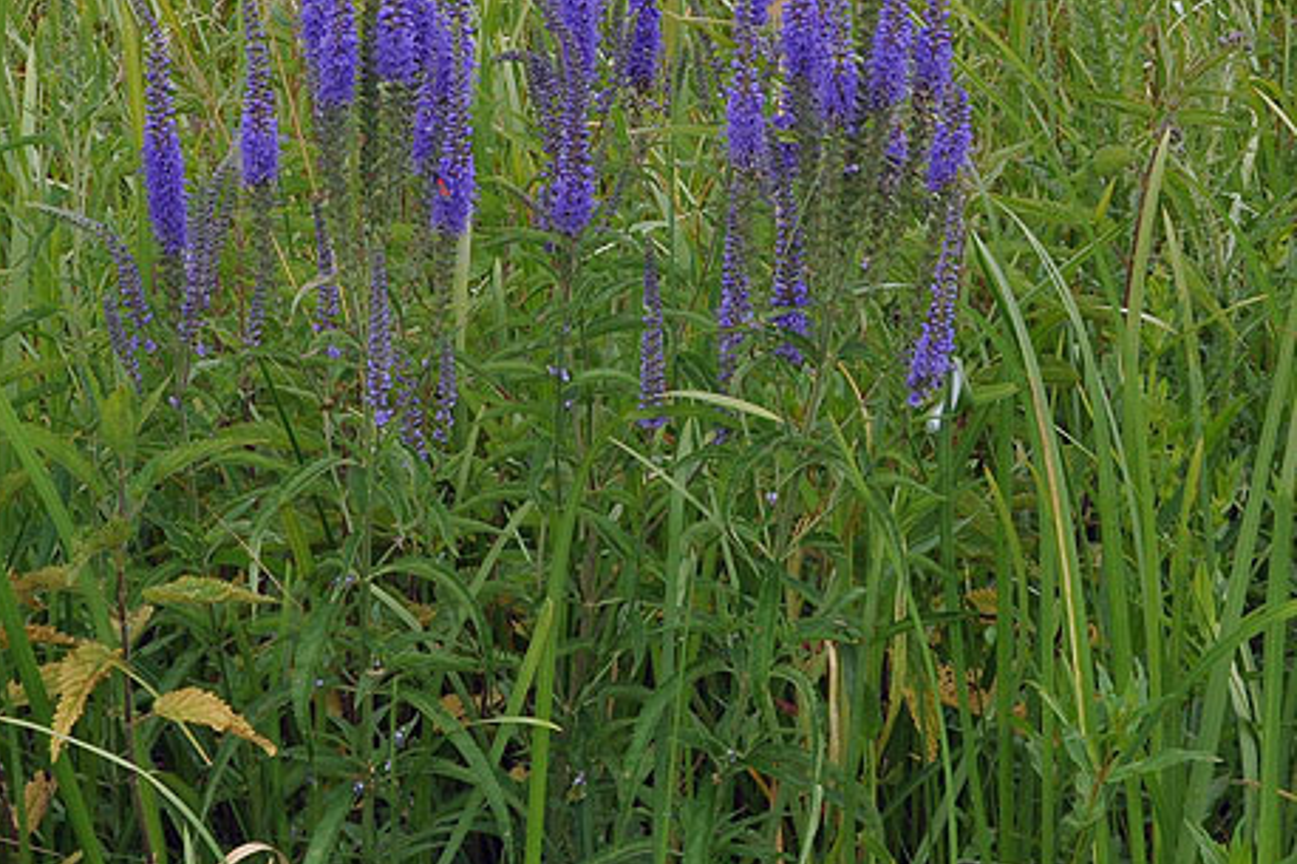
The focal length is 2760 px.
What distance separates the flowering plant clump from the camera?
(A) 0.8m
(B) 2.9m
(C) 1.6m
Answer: C
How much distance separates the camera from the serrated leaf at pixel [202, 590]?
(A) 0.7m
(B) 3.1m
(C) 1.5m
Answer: C
